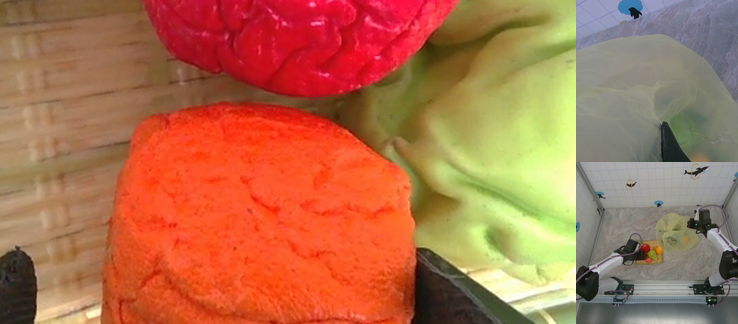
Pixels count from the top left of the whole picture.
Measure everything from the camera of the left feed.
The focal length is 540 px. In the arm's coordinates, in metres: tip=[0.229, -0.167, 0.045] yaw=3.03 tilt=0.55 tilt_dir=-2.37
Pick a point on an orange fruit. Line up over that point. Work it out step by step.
Orange fruit: at (259, 263)
Spot straight below the gripper: (217, 278)
Gap right in the picture ≈ 0.000 m
Gap up in the picture ≈ 0.009 m
Picture right, in the arm's axes = (cos(yaw), sin(yaw)) = (cos(3.03), sin(3.03)) = (-0.994, 0.111)
Picture up, in the arm's axes = (-sin(yaw), cos(yaw)) = (-0.111, -0.994)
Move = gap right · picture right + gap up · picture up = 0.000 · (-0.994, 0.111) + 0.009 · (-0.111, -0.994) = (-0.001, -0.009) m
New position = tip + move = (0.229, -0.167) + (-0.001, -0.009) = (0.228, -0.176) m
Length of the move = √((-0.001)² + (-0.009)²) = 0.009 m
Already lined up (within 0.02 m)? 0.009 < 0.02, so yes
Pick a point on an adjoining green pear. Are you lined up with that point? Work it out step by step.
Adjoining green pear: at (512, 148)
Spot straight below the gripper: (217, 278)
Gap right in the picture ≈ 0.047 m
Gap up in the picture ≈ 0.023 m
Picture right, in the arm's axes = (cos(yaw), sin(yaw)) = (cos(3.03), sin(3.03)) = (-0.994, 0.111)
Picture up, in the arm's axes = (-sin(yaw), cos(yaw)) = (-0.111, -0.994)
Move = gap right · picture right + gap up · picture up = 0.047 · (-0.994, 0.111) + 0.023 · (-0.111, -0.994) = (-0.049, -0.018) m
New position = tip + move = (0.229, -0.167) + (-0.049, -0.018) = (0.180, -0.185) m
Length of the move = √((-0.049)² + (-0.018)²) = 0.052 m
Lined up (within 0.02 m)? 0.052 ≥ 0.02, so no
